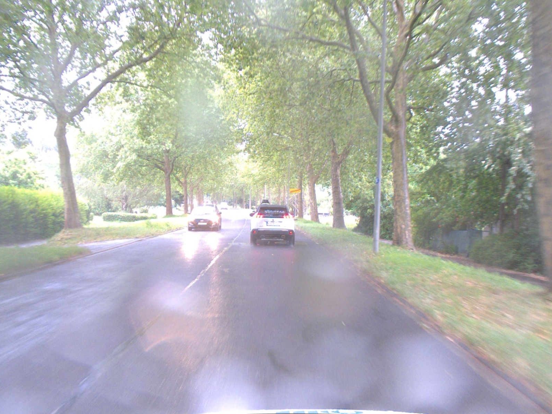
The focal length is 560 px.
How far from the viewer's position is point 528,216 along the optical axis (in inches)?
965

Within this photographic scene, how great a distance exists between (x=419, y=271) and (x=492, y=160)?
980 centimetres

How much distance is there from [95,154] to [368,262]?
41.0 metres

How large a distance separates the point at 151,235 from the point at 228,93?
1304 cm

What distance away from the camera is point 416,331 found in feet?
23.0

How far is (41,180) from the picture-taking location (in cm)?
4818

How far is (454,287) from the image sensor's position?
977 cm

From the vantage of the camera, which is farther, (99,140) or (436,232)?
(99,140)

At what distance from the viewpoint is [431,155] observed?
81.6 ft

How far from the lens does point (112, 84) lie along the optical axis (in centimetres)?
2746

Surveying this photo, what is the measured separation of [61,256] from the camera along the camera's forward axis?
14.8 meters

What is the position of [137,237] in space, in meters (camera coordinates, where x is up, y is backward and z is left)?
(-1.24, -24.35, 6.02)

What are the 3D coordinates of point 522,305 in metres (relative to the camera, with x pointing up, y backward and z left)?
(-1.32, -7.80, -3.49)

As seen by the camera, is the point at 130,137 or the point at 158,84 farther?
the point at 130,137

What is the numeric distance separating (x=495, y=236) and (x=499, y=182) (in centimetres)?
227

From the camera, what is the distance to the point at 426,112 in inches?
929

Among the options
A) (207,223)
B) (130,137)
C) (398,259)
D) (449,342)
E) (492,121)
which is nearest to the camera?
(449,342)

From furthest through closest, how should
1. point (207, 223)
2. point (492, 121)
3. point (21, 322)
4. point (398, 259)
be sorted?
point (207, 223) > point (492, 121) > point (398, 259) > point (21, 322)

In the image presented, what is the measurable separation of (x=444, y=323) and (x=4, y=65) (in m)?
20.0

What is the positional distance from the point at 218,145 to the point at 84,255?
4103 cm

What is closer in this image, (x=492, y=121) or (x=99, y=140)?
(x=492, y=121)

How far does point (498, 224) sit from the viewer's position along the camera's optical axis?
26.3 meters

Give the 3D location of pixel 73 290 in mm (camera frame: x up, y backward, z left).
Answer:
(-1397, -9881, 3547)
